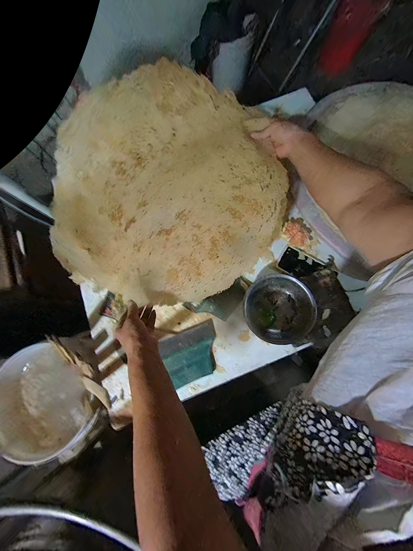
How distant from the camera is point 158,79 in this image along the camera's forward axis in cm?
45.9

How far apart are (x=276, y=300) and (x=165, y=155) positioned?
505 millimetres

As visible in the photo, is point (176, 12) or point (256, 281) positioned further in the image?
point (176, 12)

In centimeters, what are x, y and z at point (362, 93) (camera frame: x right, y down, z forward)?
(56.1, -65.4, 66.8)

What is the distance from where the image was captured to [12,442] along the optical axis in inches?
19.34

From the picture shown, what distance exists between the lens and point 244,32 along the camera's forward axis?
48.92 inches

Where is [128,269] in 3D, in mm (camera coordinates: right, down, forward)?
(-191, -15, 454)

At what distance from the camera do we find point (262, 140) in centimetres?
45.4

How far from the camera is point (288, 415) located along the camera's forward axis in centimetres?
24.7

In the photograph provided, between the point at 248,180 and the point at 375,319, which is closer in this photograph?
the point at 375,319

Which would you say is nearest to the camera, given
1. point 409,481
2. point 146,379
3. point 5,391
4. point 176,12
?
point 409,481

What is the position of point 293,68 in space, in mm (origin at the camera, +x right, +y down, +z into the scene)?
(738, -1748, 1573)

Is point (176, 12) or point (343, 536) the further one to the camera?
point (176, 12)

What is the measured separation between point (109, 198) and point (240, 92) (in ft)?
5.666

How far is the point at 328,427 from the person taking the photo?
0.619 ft

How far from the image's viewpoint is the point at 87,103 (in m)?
0.437

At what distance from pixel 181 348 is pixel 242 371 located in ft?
0.567

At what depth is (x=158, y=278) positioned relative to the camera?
0.439 metres

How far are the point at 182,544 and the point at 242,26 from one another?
7.095ft

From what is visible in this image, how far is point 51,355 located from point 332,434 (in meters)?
0.746

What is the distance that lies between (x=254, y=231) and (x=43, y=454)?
803mm

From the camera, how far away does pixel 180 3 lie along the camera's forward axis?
1191 mm

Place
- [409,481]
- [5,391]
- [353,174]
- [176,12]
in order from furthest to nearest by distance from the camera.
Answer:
[176,12] > [5,391] > [353,174] > [409,481]
